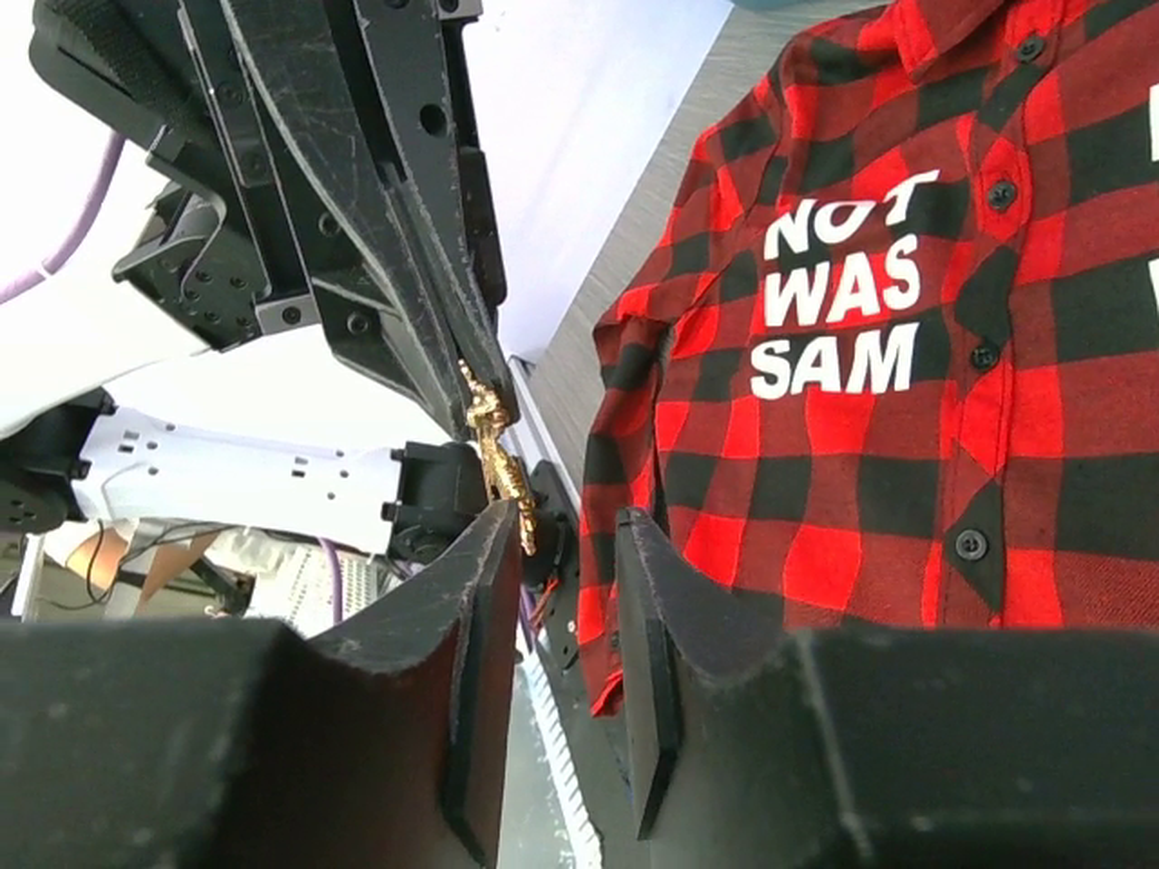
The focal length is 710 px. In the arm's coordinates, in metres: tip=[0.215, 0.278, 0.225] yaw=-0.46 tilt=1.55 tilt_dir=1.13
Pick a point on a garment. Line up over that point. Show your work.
Garment: pixel (942, 417)
Going straight down, the gripper lands at: (1068, 698)
Gap right in the picture ≈ -0.003 m
Gap up in the picture ≈ 0.126 m
Picture right, in the arm's axes = (cos(yaw), sin(yaw)) = (cos(-0.46), sin(-0.46)) = (0.896, -0.444)
Picture up, in the arm's axes = (-sin(yaw), cos(yaw)) = (0.444, 0.896)
Move = gap right × picture right + gap up × picture up = -0.003 × (0.896, -0.444) + 0.126 × (0.444, 0.896) = (0.053, 0.114) m
Target = tip + move = (0.215, 0.278) + (0.053, 0.114) = (0.268, 0.392) m
Distance to move = √(0.053² + 0.114²) = 0.126 m
Lined up already (within 0.02 m)? 0.126 ≥ 0.02, so no
